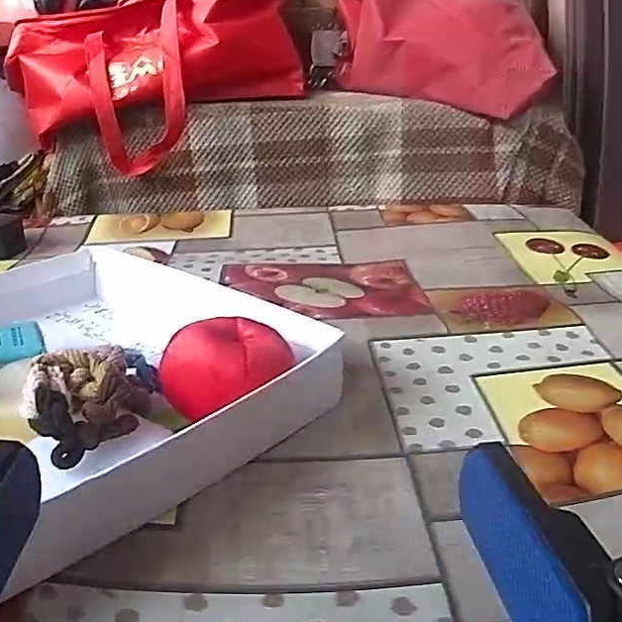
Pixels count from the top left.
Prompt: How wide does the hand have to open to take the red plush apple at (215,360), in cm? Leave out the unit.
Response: 6.2

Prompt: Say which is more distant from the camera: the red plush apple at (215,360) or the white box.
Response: white box

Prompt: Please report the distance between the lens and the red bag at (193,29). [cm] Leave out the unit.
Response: 73.3

